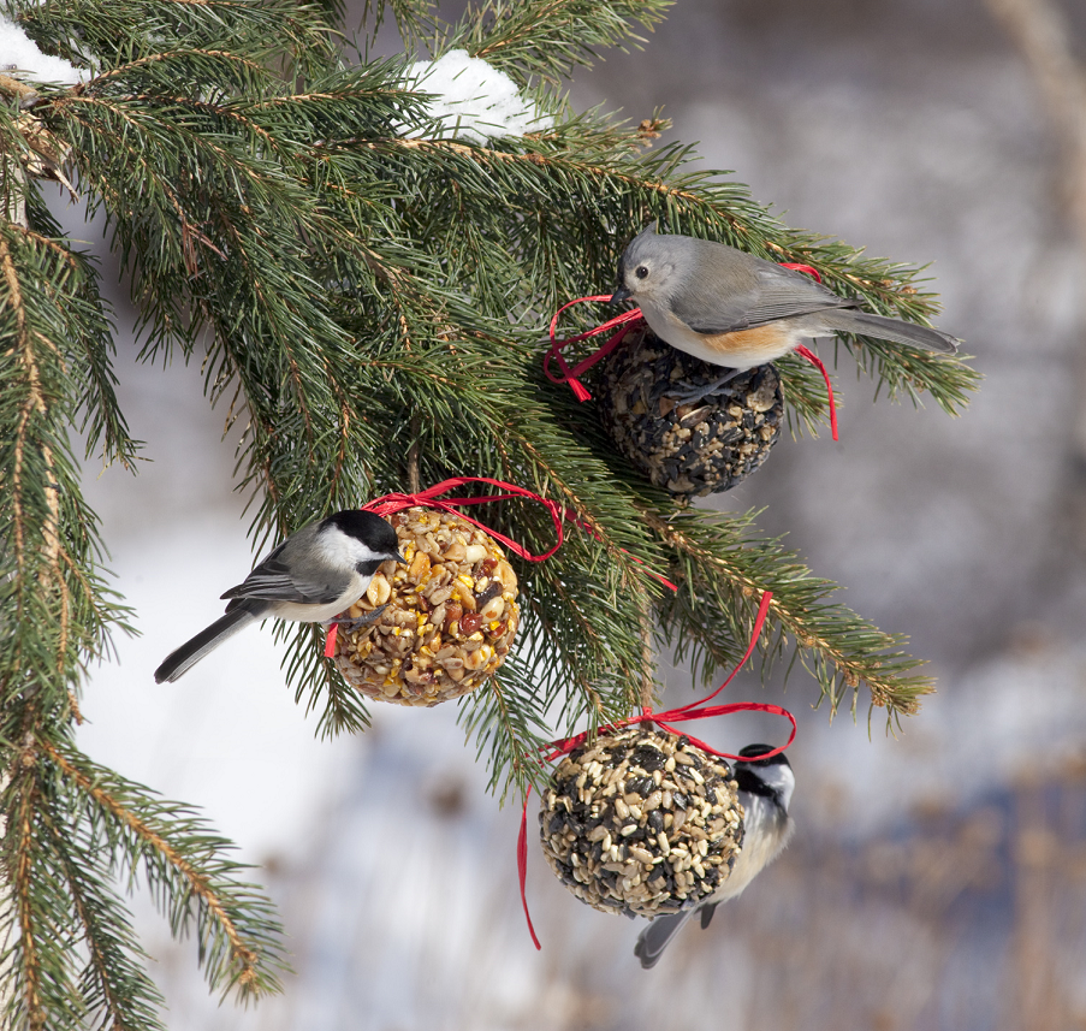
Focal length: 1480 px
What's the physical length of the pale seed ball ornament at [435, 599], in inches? 4.2 in
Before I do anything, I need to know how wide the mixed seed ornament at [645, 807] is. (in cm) 9.6 cm
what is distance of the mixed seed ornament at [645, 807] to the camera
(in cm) 66.0 cm
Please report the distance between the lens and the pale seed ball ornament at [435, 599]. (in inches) 25.0 in
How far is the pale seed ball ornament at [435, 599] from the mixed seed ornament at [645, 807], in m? 0.134 m
